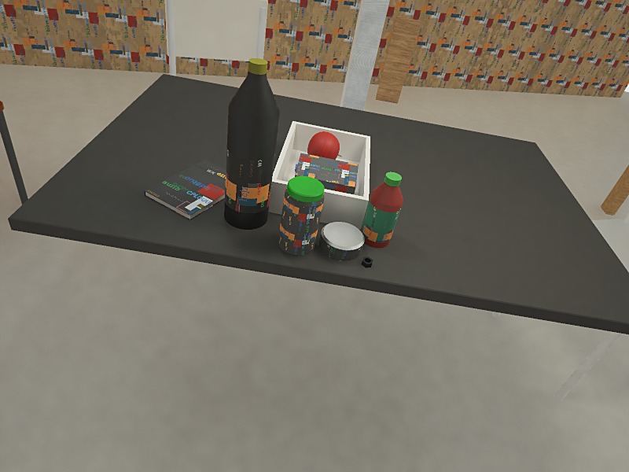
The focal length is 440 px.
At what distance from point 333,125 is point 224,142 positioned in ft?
1.167

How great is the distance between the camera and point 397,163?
3.917ft

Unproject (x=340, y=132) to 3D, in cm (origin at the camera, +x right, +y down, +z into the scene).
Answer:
(6.4, -25.9, 111.2)

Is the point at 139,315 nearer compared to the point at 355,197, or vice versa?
the point at 355,197

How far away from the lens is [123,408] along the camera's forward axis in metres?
1.282

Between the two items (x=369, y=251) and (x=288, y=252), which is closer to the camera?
(x=288, y=252)

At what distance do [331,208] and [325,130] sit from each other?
295 millimetres

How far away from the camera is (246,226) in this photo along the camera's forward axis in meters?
0.865

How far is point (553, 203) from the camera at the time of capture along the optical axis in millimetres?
1157

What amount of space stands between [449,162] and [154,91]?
880 mm

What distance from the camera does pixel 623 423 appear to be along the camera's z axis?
1516mm

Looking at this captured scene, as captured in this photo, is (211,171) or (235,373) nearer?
(211,171)

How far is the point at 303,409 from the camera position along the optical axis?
4.491 ft

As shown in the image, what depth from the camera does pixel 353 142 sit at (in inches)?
44.26

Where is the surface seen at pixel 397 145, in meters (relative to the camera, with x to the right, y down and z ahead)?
(0.239, -0.260, 1.279)

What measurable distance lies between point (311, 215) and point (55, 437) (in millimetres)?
993

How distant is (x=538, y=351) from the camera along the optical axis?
5.626ft
